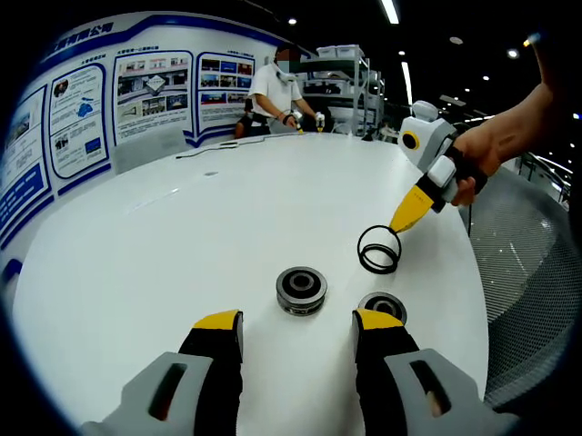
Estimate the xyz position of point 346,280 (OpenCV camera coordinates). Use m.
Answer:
(0.051, 0.056, 0.177)

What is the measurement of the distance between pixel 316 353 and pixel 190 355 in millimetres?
91

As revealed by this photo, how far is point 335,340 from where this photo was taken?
12.4cm

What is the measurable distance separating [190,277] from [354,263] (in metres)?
0.173

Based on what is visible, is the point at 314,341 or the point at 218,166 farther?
the point at 218,166

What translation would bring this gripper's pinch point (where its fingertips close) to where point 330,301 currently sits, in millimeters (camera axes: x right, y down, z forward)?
(28, 10, 41)

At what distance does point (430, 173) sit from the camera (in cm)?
15.1

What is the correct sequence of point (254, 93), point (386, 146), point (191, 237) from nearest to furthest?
point (191, 237) → point (386, 146) → point (254, 93)

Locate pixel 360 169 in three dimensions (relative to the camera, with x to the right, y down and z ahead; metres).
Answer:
(0.192, -0.156, 0.525)

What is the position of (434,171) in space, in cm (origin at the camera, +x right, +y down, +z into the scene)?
(13.6, -5.1, 14.8)

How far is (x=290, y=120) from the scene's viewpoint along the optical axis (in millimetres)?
1338

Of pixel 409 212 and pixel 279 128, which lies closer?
pixel 409 212

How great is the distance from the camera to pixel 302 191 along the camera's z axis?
364 millimetres

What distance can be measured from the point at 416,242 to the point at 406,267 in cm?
6.3

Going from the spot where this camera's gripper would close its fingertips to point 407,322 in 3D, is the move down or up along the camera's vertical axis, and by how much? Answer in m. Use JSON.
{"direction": "down", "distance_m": 0.028}

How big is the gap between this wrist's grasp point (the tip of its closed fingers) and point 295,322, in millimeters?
31

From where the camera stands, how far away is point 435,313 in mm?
132

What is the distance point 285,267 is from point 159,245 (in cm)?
17.2

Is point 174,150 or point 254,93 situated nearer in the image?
point 174,150

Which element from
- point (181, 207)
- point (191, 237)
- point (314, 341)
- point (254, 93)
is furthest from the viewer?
point (254, 93)

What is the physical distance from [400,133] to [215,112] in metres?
2.485

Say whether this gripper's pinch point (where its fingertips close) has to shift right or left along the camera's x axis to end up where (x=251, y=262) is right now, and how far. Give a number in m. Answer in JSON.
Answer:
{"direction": "left", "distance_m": 0.049}

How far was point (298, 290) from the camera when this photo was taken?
14.3 centimetres

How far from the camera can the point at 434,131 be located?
6.56 inches

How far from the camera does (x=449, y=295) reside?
0.146m

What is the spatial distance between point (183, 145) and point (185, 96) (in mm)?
1336

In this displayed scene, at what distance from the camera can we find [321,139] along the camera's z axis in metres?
1.115
